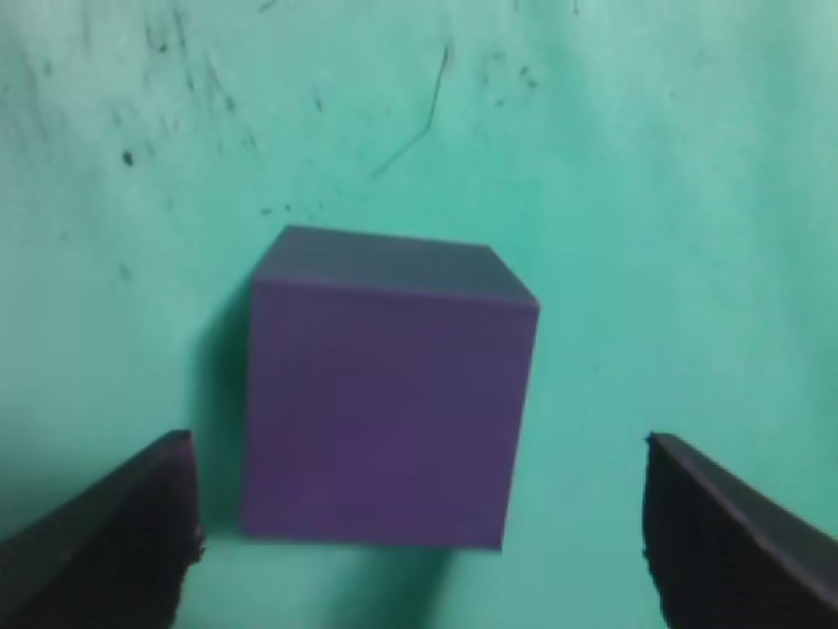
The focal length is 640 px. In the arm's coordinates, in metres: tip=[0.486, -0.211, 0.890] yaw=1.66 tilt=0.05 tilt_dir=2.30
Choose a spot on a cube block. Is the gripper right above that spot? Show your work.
Cube block: at (380, 414)
Where the gripper would land: (414, 413)
Gap right in the image: about -0.006 m
Gap up in the image: about 0.000 m
Image right, in the arm's axes = (cos(yaw), sin(yaw)) = (cos(1.66), sin(1.66)) = (-0.089, 0.996)
Image up, in the arm's axes = (-sin(yaw), cos(yaw)) = (-0.996, -0.089)
Move = gap right * image right + gap up * image up = -0.006 * (-0.089, 0.996) + 0.000 * (-0.996, -0.089) = (0.001, -0.006) m
New position = tip + move = (0.486, -0.211) + (0.001, -0.006) = (0.487, -0.217) m
Distance to move = sqrt(0.001^2 + (-0.006)^2) = 0.006 m
Lined up (within 0.02 m)? 0.006 < 0.02, so yes
